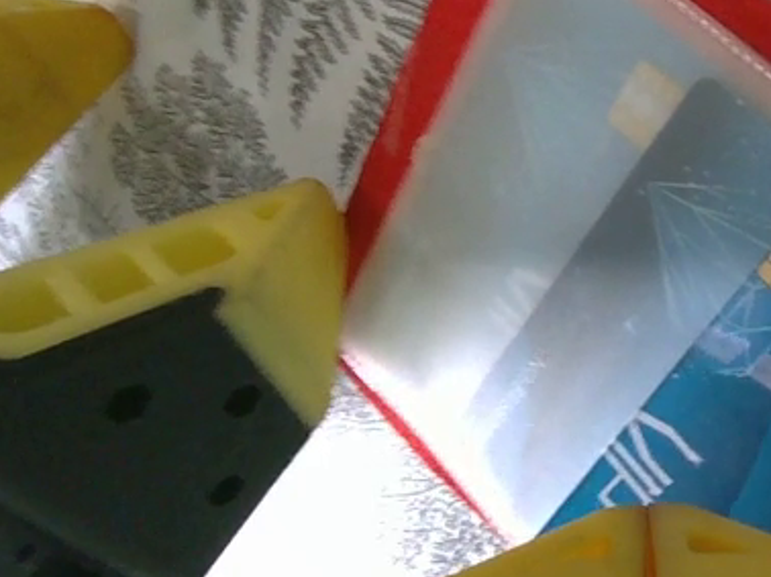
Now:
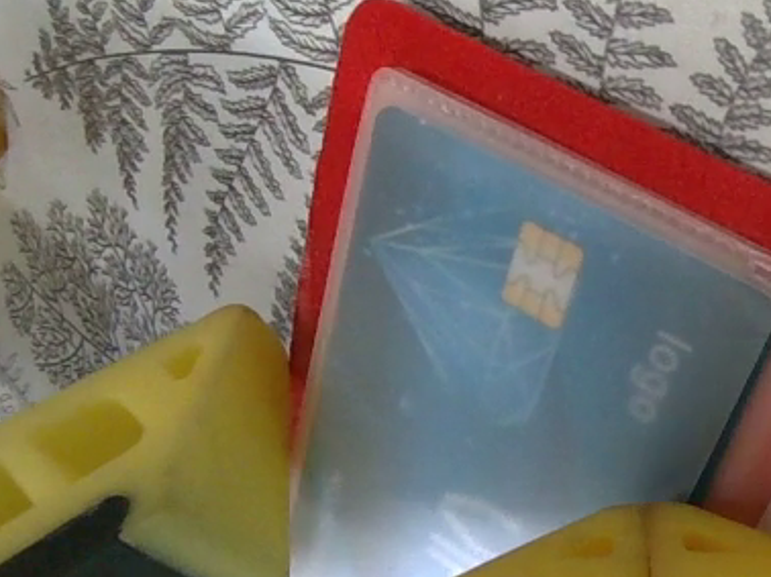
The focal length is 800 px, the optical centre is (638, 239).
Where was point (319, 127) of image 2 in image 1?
out of view
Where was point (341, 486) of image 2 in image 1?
[397, 261]
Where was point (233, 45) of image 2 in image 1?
out of view
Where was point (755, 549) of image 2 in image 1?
on the gripper
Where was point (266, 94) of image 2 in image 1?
out of view
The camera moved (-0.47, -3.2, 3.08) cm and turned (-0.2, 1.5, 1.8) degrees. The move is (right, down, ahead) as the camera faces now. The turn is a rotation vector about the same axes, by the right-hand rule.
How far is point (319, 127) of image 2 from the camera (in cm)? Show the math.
Same point in image 1: out of view, so can't triangulate
Depth by eye ≈ 11.6 cm
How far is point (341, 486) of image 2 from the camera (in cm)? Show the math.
Same point in image 1: (397, 261)
Lens distortion: small
Corrected for the turn = (397, 261) rotated by (0.2, -1.5, -1.8) degrees = (375, 266)
Shift in y = 266 - 486 = -220 px
Pixels from centre = 266 - 239 = 27 px
Depth = (focal length · move down - pixels from centre · move ahead) / shift = (800 · (-3.2) - 27 · 3.08) / (-220) = (-2560 - 83.16) / (-220) = -2643.16 / (-220) = 12.0 cm
